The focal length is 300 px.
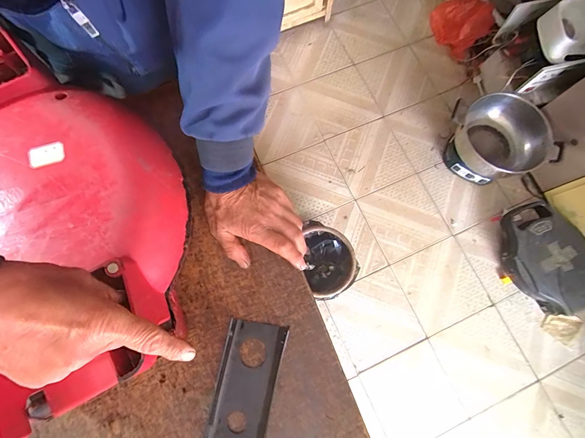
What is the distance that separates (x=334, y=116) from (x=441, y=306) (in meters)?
0.938

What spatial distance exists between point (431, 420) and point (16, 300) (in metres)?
1.342

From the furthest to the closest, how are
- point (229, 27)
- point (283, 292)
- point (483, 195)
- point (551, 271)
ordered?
point (483, 195) > point (551, 271) > point (283, 292) > point (229, 27)

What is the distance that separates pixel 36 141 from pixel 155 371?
30.0 cm

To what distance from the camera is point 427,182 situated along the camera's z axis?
132.2 cm

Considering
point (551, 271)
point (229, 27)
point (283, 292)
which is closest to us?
point (229, 27)

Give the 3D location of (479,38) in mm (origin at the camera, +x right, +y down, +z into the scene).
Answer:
(904, -875, 1473)

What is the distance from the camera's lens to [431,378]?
115.0 cm

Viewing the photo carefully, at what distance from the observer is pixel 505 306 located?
3.950 feet

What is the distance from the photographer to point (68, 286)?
222 millimetres

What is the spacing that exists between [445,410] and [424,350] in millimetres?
208

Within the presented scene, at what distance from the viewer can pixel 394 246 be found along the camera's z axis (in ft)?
4.136

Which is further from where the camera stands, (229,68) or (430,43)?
(430,43)

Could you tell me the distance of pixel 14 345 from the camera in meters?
0.201

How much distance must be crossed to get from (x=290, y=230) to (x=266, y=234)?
3.8 cm

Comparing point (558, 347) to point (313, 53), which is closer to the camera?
point (558, 347)

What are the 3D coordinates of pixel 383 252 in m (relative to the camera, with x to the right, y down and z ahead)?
(0.375, 0.140, 1.256)

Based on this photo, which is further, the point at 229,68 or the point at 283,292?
the point at 283,292

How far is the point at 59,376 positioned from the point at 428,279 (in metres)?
1.243

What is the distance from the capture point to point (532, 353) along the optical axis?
3.822 ft

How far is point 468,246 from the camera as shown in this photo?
1264mm

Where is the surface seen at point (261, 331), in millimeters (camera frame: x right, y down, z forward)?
(-40, 143, 387)

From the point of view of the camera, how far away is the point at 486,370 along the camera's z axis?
3.740ft
